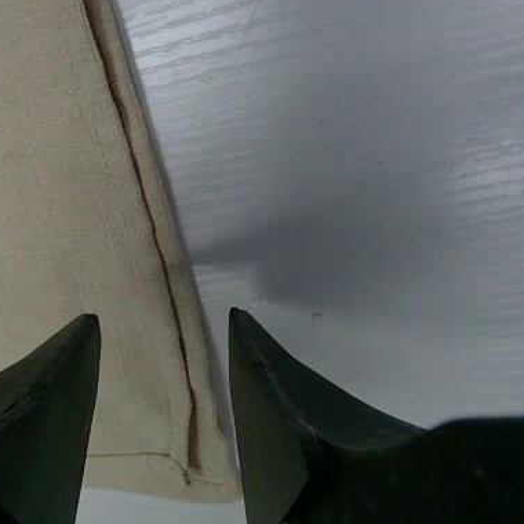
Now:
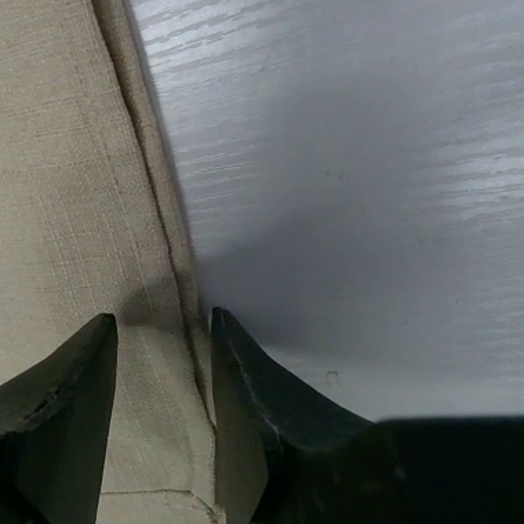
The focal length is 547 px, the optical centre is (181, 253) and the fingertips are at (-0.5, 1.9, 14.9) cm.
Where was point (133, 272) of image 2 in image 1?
[122, 247]
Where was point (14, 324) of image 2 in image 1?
[12, 296]
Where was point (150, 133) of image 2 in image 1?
[138, 123]
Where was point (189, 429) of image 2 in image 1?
[171, 394]
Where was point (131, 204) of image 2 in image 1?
[119, 186]
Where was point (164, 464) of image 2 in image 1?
[147, 426]
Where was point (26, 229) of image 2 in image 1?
[32, 204]
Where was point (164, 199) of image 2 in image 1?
[150, 182]
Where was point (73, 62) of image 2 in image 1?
[69, 59]
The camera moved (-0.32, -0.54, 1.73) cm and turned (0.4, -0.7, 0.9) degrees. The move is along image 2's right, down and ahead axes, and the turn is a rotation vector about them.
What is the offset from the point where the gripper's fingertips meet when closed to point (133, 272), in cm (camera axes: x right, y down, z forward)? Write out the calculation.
In image 1: (122, 247)
Lens distortion: small
With the camera's turn undone = (122, 247) rotated by (-0.4, 0.7, -0.9) degrees = (129, 252)
Shift in y = 252 - 272 = -20 px
Pixels from centre = 252 - 253 = -1 px
Depth = (focal length * move down - pixels from centre * move ahead) / shift = (547 * (-0.54) - (-1) * 1.73) / (-20) = (-295.38 - (-1.73)) / (-20) = -293.65 / (-20) = 14.7 cm
Right of the camera = (x - centre x) * depth / focal length = (133 - 181) * 14.7 / 547 = -1.3 cm
Down from the camera = (y - centre y) * depth / focal length = (272 - 253) * 14.7 / 547 = 0.5 cm
From the fingertips = (right, down, depth) - fingertips = (-1.3, 0.5, 14.7) - (-0.5, 1.9, 14.9) = (-0.8, -1.4, -0.2) cm
Is that point where the fingertips would close? maybe
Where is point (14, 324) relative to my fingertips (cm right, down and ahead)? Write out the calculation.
In image 1: (12, 296)
Lens distortion: small
With the camera's turn undone = (12, 296) rotated by (-0.4, 0.7, -0.9) degrees = (20, 302)
Shift in y = 302 - 324 = -22 px
Pixels from centre = 302 - 253 = 49 px
Depth = (focal length * move down - pixels from centre * move ahead) / shift = (547 * (-0.54) - 49 * 1.73) / (-22) = (-295.38 - 84.77) / (-22) = -380.15 / (-22) = 17.3 cm
Right of the camera = (x - centre x) * depth / focal length = (14 - 181) * 17.3 / 547 = -5.3 cm
Down from the camera = (y - centre y) * depth / focal length = (324 - 253) * 17.3 / 547 = 2.2 cm
From the fingertips = (right, down, depth) - fingertips = (-5.3, 2.2, 17.3) - (-0.5, 1.9, 14.9) = (-4.8, 0.3, 2.4) cm
Is that point where the fingertips would close? no
